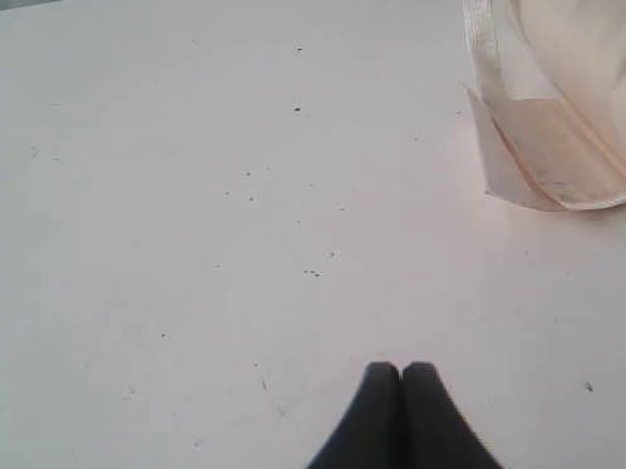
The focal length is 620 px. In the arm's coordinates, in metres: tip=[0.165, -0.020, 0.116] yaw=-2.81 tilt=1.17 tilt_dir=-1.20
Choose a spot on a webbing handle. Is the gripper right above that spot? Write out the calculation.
Webbing handle: pixel (493, 57)
Where the gripper would land: below the picture
Offset right in the picture: about 0.064 m
Offset up in the picture: about 0.355 m
Picture right, in the arm's axes = (cos(yaw), sin(yaw)) = (cos(-2.81), sin(-2.81)) = (-0.946, -0.326)
Picture up, in the arm's axes = (-sin(yaw), cos(yaw)) = (0.326, -0.946)
Move = offset right * picture right + offset up * picture up = 0.064 * (-0.946, -0.326) + 0.355 * (0.326, -0.946) = (0.055, -0.357) m
New position = tip + move = (0.165, -0.020) + (0.055, -0.357) = (0.220, -0.377) m
Distance to move = sqrt(0.055^2 + (-0.357)^2) = 0.361 m
Lined up (within 0.02 m)? 0.361 >= 0.02, so no
